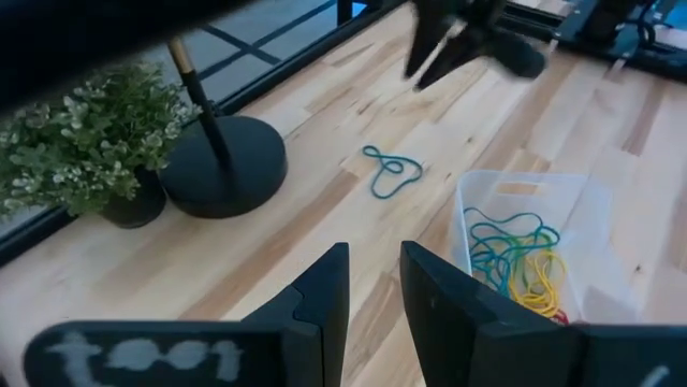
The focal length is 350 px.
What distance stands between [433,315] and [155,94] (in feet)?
1.064

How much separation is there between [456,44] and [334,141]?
0.203 m

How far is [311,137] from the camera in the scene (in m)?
0.481

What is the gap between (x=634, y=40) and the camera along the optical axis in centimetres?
58.1

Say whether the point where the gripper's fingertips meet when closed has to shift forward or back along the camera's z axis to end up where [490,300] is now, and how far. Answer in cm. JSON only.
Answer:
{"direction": "back", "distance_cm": 4.2}

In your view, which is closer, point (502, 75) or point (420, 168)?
point (420, 168)

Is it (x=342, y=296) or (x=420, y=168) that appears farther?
(x=420, y=168)

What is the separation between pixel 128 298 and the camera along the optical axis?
0.342 m

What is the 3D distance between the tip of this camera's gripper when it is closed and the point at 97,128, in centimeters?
25.5

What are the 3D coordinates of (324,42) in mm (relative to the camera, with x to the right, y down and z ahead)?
(-37, -271, 607)

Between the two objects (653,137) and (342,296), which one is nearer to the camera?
(342,296)

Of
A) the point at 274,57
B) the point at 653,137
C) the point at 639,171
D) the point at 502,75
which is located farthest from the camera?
the point at 274,57

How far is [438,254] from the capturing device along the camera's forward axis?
0.370 meters

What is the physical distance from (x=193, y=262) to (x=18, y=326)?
162 millimetres

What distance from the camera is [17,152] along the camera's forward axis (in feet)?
0.820

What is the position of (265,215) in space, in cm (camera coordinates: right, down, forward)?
(-9.2, 2.1, 40.1)

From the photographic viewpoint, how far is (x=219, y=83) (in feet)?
6.251

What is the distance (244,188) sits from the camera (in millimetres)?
395

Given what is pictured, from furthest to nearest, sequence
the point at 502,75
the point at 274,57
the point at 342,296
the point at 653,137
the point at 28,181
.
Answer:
the point at 274,57 → the point at 502,75 → the point at 653,137 → the point at 28,181 → the point at 342,296

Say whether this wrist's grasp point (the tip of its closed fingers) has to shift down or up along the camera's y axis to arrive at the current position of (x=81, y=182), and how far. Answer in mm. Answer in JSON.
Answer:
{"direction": "up", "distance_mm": 31}

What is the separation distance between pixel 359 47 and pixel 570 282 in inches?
19.33

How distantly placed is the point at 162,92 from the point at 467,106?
0.407 m

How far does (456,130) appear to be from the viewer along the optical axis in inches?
19.20

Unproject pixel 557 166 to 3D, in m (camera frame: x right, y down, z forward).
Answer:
(0.274, -0.040, 0.446)

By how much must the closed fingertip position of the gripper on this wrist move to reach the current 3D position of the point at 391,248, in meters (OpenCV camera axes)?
(0.039, 0.036, 0.264)

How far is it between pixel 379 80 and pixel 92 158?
417mm

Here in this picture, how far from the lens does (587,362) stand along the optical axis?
0.036 meters
